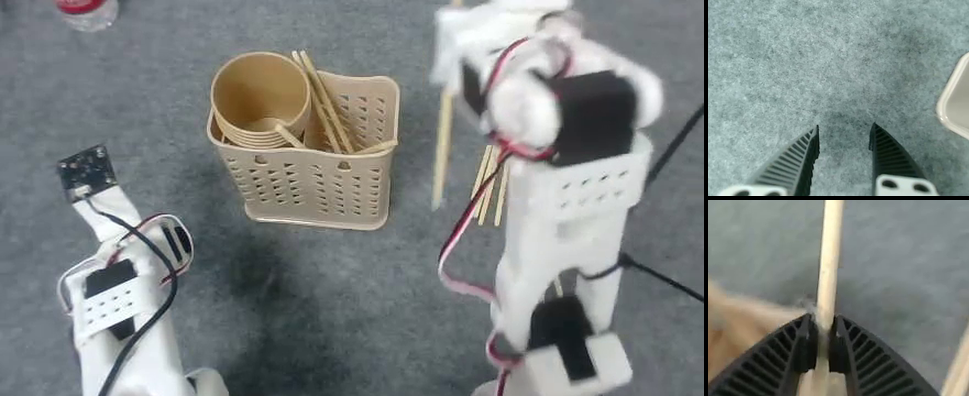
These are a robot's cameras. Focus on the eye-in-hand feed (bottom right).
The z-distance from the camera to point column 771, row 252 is 0.452 m.
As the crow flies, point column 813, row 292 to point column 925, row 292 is 0.126 m.
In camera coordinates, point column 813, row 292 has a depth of 0.422 m.
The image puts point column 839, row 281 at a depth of 0.420 m.
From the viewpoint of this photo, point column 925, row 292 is 0.398 m away.
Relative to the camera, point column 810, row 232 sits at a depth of 0.454 m.
